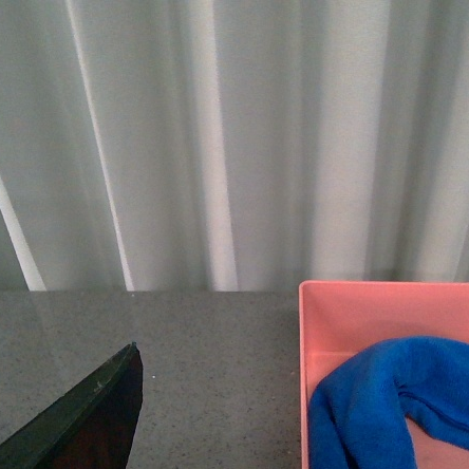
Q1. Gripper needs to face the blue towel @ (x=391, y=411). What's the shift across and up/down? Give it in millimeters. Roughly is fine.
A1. 92 mm right, 224 mm down

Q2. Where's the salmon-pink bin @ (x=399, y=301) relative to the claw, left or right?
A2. right

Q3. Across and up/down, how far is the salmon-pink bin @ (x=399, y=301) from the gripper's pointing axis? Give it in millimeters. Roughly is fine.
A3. 141 mm right, 226 mm down

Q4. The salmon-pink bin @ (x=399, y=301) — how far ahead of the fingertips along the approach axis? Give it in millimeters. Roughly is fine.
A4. 334 mm

